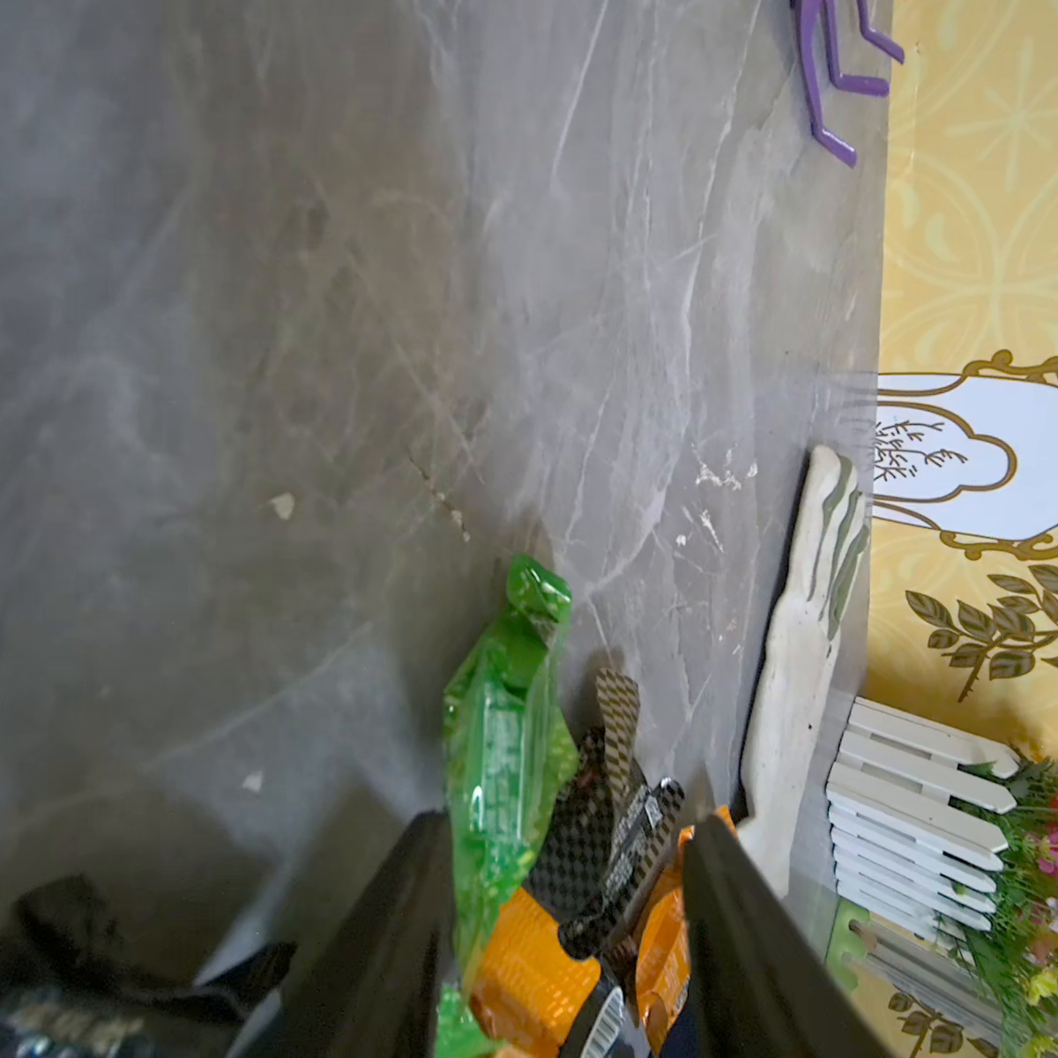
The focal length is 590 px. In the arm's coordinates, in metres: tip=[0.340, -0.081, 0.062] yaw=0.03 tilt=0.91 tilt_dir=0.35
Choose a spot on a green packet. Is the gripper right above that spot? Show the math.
Green packet: pixel (510, 755)
Spot straight below the gripper: (360, 720)
Error right in the picture ≈ 0.017 m
Error up in the picture ≈ -0.005 m
Picture right, in the arm's axes = (cos(yaw), sin(yaw)) = (cos(0.03), sin(0.03)) = (1.000, 0.030)
Picture up, in the arm's axes = (-sin(yaw), cos(yaw)) = (-0.030, 1.000)
Move = error right × picture right + error up × picture up = 0.017 × (1.000, 0.030) + (-0.005) × (-0.030, 1.000) = (0.017, -0.004) m
New position = tip + move = (0.340, -0.081) + (0.017, -0.004) = (0.357, -0.085) m
Length of the move = √(0.017² + (-0.004)²) = 0.017 m
Lined up (within 0.02 m)? 0.017 < 0.02, so yes
